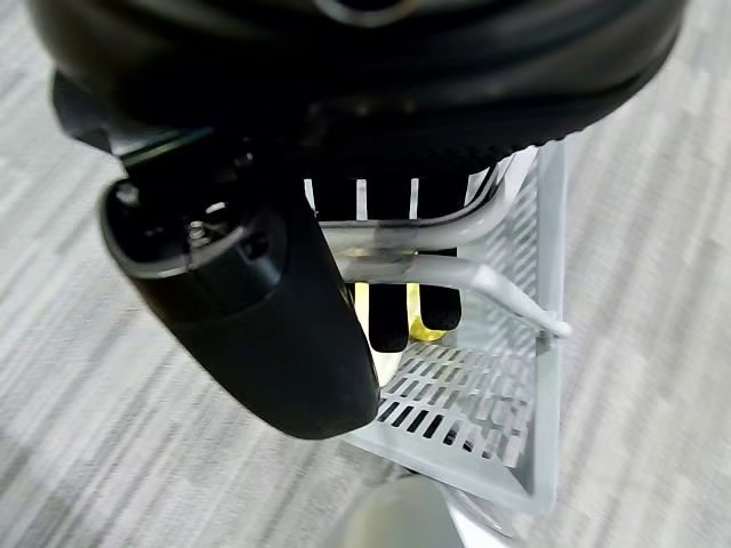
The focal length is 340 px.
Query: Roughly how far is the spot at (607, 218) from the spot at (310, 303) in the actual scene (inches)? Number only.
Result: 30.2
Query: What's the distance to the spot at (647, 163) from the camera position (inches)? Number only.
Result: 27.3
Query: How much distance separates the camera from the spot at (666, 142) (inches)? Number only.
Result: 27.9
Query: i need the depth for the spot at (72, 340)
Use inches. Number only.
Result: 24.1
